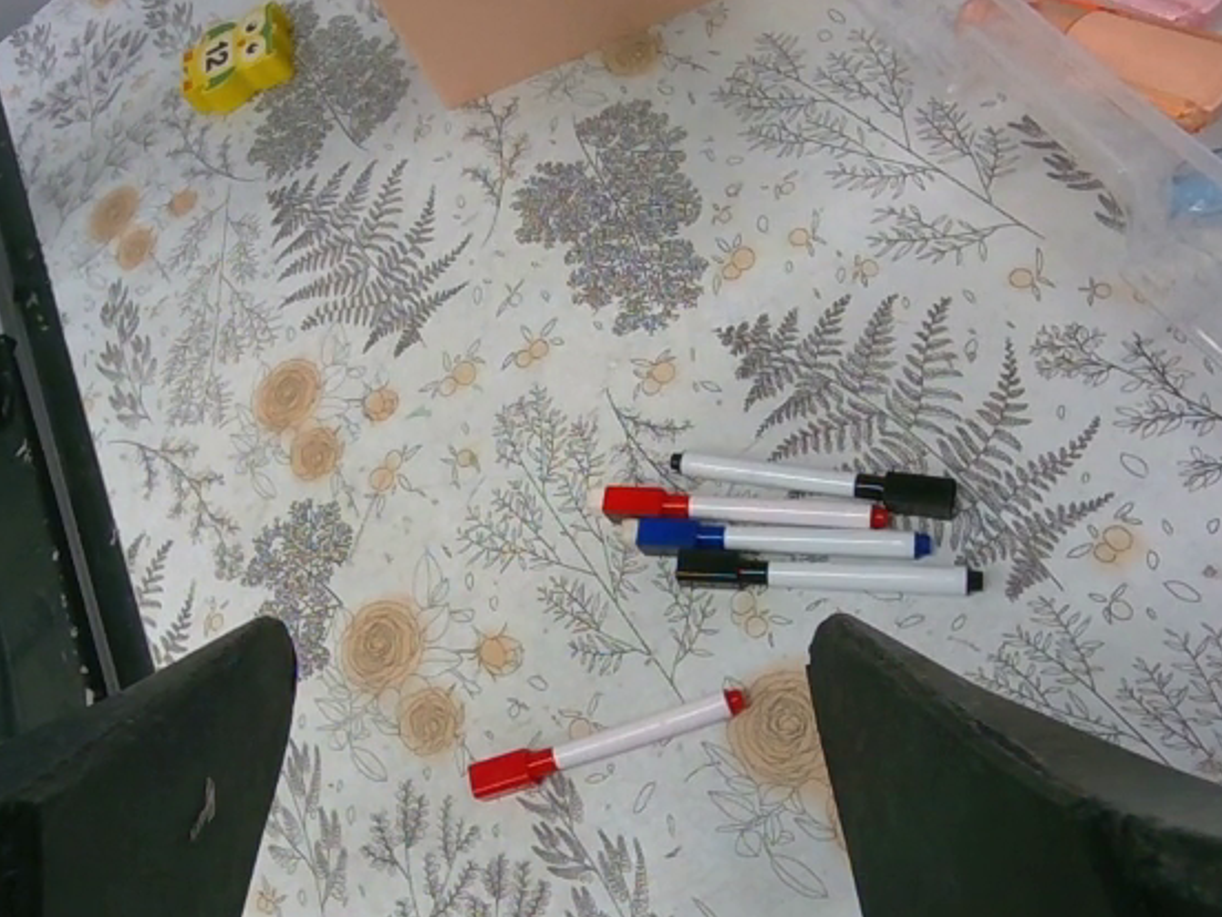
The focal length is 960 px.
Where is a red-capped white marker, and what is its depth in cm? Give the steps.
Location: (516, 769)
Opposite edges: (469, 784), (744, 706)
Apparent size = √((744 - 469)² + (784 - 706)²) = 286 px
Actual size ≈ 10.6 cm
Distance from the camera = focal length · actual size / apparent size = 960 · 10.6 / 286 = 35.6 cm
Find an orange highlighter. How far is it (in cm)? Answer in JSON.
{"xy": [1183, 65], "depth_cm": 26.8}
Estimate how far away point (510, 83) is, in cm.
49.2
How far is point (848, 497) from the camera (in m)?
0.348
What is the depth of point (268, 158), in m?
0.547
